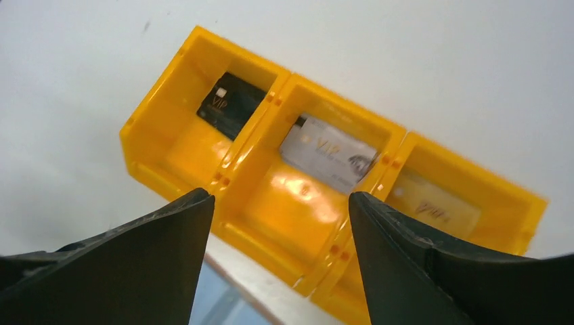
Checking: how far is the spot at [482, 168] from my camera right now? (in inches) 9.1
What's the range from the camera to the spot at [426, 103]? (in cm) 33.4
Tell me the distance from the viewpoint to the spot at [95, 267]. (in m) 0.058
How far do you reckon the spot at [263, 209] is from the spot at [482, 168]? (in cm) 21.3
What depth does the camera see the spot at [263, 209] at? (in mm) 330
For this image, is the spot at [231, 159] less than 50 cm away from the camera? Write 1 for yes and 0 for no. 1
